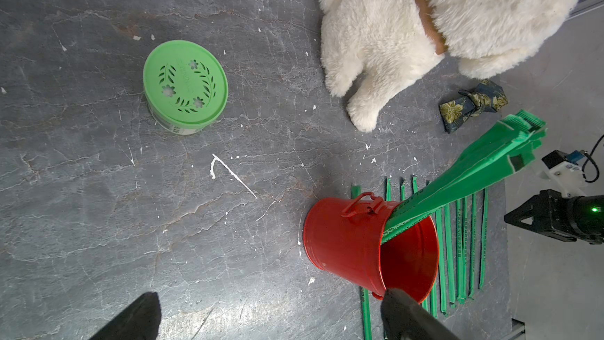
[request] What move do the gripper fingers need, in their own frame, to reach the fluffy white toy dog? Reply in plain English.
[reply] 20 centimeters right, 11 centimeters up and 18 centimeters forward to reach the fluffy white toy dog.
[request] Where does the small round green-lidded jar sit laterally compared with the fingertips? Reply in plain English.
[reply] That's 7 centimeters left.
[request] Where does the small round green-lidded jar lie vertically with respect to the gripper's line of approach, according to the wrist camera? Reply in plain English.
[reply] Target offset 6 centimeters up.
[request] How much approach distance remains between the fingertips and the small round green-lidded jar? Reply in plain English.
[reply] Around 14 centimeters to go.
